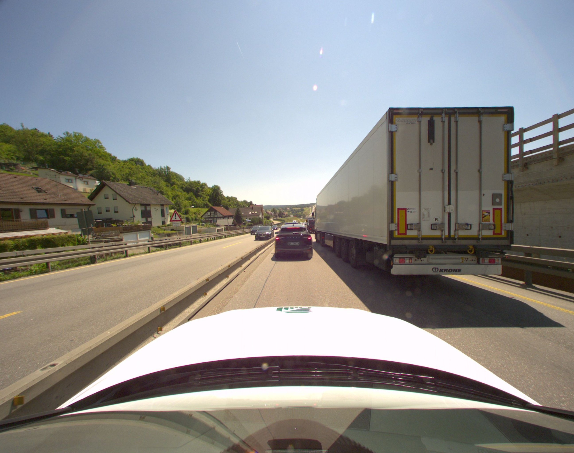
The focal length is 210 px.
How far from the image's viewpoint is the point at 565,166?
7293 mm

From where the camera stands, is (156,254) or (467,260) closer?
(467,260)

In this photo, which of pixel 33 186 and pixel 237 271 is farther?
pixel 33 186

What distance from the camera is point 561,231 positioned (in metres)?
8.34

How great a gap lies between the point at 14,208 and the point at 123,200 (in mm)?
22107

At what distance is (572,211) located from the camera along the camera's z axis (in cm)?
794

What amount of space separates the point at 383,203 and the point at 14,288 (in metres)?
10.1

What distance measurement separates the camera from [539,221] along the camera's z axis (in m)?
9.03

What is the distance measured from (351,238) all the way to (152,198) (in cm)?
5969

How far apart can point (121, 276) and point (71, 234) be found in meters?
32.9

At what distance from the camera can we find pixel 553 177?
7.64 meters

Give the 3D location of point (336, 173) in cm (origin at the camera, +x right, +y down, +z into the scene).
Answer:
(210, -233, 982)

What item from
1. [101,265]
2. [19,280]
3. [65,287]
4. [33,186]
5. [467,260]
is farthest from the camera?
[33,186]

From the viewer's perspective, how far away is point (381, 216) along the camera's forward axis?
4.96 meters

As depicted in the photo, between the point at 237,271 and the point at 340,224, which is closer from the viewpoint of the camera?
the point at 237,271

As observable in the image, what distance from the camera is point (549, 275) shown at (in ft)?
18.0

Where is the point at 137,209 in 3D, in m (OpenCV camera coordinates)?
(-34.46, -3.55, 48.24)

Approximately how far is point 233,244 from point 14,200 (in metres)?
26.2

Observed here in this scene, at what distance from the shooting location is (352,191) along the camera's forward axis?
731cm

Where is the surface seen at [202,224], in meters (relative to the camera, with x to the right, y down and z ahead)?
(-30.53, -0.32, 74.44)

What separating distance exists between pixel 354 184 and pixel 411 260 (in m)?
3.47

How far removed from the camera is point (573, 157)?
7075 millimetres

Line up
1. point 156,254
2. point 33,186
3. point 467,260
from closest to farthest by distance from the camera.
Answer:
point 467,260
point 156,254
point 33,186
